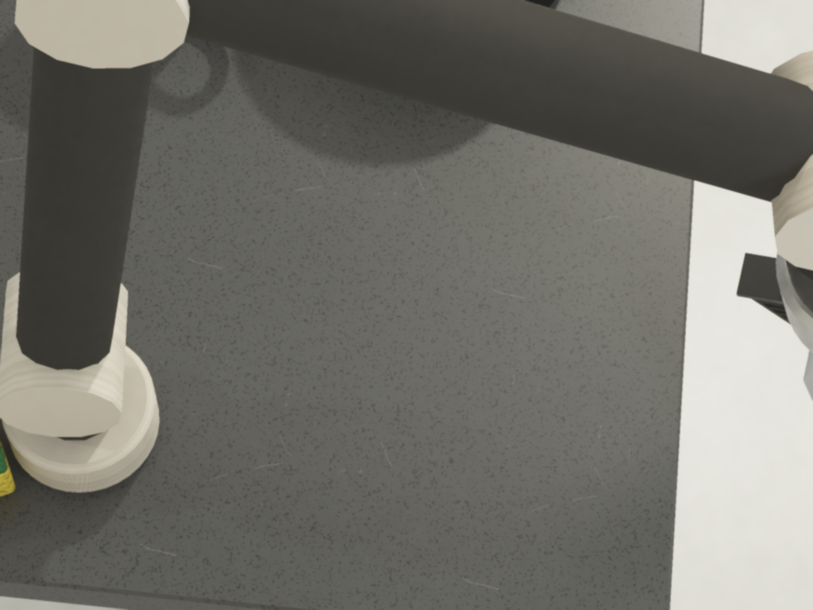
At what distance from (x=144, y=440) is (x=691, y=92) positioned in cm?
46.9

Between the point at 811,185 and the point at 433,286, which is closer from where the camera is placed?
the point at 811,185

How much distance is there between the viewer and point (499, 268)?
1.31 meters

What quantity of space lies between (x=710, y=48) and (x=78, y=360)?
133.0cm

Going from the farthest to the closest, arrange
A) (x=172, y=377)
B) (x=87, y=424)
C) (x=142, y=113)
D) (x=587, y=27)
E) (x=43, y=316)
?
(x=172, y=377)
(x=87, y=424)
(x=43, y=316)
(x=142, y=113)
(x=587, y=27)

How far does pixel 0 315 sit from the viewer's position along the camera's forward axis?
4.248 feet

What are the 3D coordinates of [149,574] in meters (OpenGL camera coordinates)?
(-0.139, -0.146, -1.227)

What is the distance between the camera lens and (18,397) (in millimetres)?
1145

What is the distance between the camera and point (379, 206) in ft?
4.36

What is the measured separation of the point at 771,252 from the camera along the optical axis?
2.23 m

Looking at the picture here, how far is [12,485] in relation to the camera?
4.066 feet

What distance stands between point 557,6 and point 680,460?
831 millimetres

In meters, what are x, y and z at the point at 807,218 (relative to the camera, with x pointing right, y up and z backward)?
(0.156, 0.034, -0.879)

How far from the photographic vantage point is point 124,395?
4.054 ft

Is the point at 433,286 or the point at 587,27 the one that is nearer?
the point at 587,27

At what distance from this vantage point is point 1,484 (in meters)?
1.23

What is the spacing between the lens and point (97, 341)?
112.3 centimetres

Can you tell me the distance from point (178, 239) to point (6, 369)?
0.19 metres

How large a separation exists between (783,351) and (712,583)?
250 mm

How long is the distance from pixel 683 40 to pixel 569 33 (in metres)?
0.53

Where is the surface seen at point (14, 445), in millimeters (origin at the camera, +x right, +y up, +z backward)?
(-212, -76, -1226)

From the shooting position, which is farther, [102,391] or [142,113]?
[102,391]

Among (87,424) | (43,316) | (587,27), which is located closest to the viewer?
(587,27)
